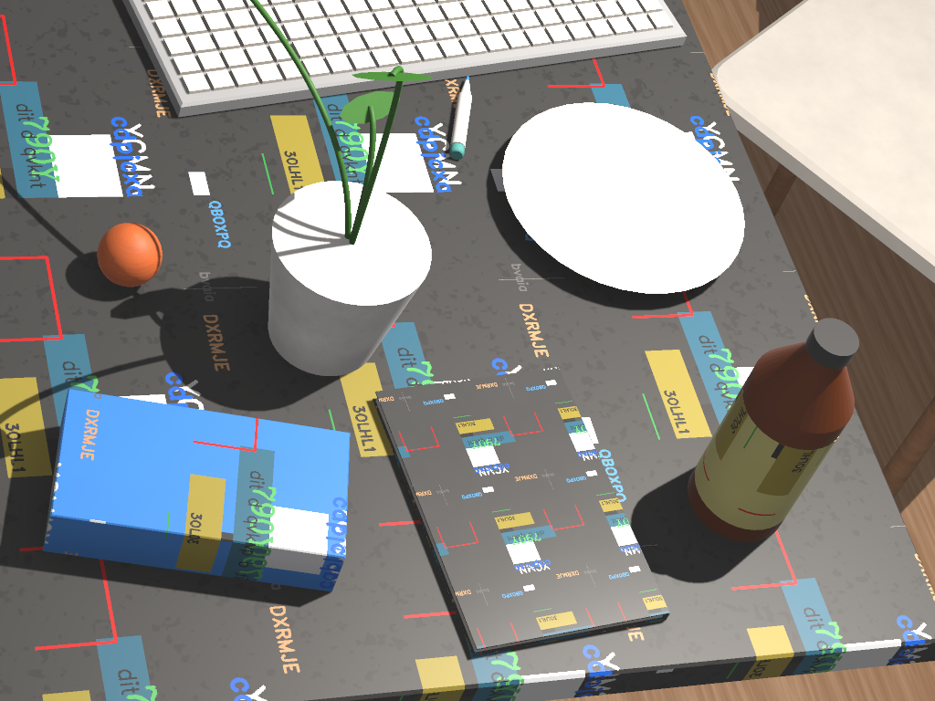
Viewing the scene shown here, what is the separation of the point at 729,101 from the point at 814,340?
102.0 centimetres

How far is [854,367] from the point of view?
2.805 meters

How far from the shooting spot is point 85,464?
1.339 meters

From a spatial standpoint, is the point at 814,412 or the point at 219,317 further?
the point at 219,317

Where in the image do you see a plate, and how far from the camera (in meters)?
[623, 198], 1.654 meters

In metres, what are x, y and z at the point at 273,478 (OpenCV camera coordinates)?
(-0.120, 0.079, 1.368)

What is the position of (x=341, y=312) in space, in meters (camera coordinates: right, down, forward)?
(-0.080, -0.024, 1.408)

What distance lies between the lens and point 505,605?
1393mm

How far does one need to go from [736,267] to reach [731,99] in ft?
2.432

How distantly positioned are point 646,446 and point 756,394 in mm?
135

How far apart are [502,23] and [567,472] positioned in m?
0.419

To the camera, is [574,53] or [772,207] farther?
[772,207]

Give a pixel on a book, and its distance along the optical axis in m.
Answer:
(518, 510), 1.442 m

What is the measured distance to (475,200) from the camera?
1.619 metres

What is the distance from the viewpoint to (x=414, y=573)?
1.401 metres

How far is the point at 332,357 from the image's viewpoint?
145.9cm

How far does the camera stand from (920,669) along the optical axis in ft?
8.317

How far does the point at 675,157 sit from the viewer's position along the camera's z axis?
168.6cm

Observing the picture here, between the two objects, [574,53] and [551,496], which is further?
[574,53]
